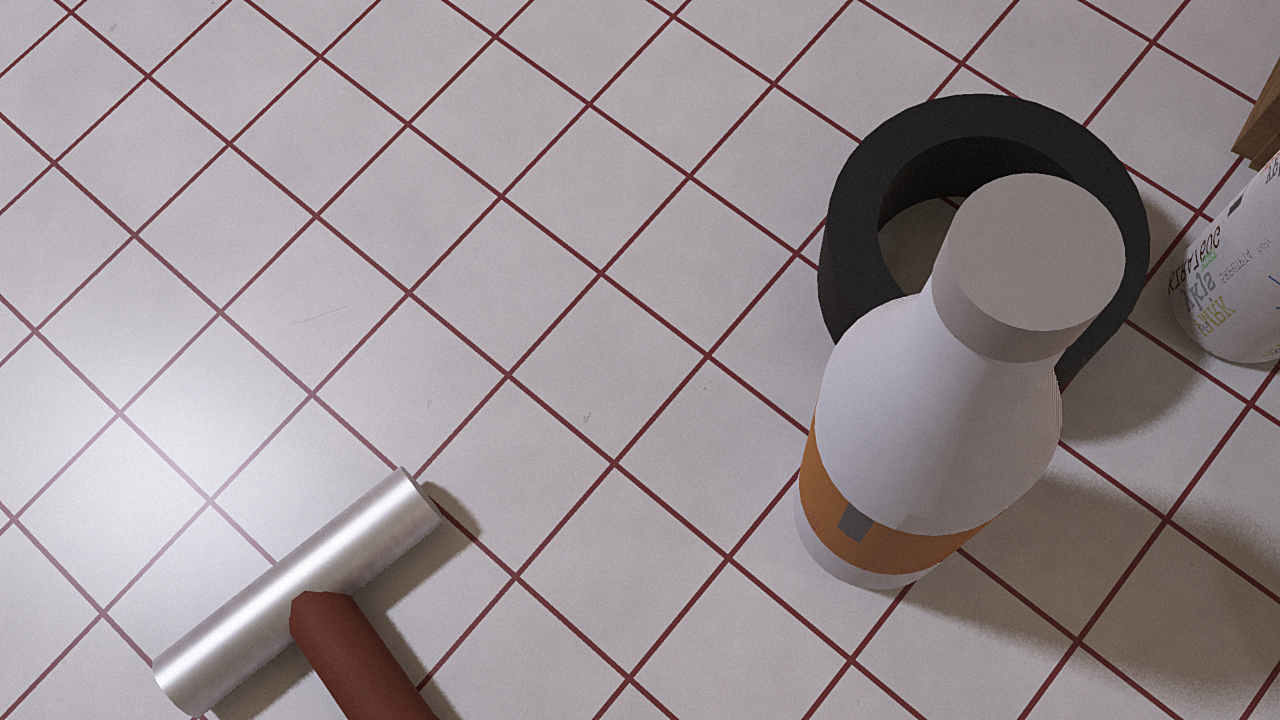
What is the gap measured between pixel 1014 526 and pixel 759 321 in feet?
0.40

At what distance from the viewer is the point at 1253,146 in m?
0.43

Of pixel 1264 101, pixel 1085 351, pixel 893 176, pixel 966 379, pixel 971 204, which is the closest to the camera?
pixel 971 204

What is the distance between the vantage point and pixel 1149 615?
0.39 meters

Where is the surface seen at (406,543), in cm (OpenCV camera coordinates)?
(-8.5, 6.7, 40.0)

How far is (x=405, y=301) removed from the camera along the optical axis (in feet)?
1.48

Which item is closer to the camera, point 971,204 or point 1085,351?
point 971,204

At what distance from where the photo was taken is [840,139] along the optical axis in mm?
459

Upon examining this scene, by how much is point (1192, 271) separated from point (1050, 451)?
17.5 cm

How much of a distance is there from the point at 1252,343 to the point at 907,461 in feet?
0.69

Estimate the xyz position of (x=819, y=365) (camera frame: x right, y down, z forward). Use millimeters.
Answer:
(70, 2, 428)

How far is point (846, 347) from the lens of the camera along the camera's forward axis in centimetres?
27.5

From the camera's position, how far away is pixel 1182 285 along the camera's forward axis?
0.41m

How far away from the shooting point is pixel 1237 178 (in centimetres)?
43.9

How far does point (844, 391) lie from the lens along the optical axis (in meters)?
0.27

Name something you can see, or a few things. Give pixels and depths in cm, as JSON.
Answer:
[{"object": "hammer", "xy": [314, 614], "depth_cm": 38.7}]

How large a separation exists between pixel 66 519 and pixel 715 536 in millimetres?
255

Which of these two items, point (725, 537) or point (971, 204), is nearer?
point (971, 204)
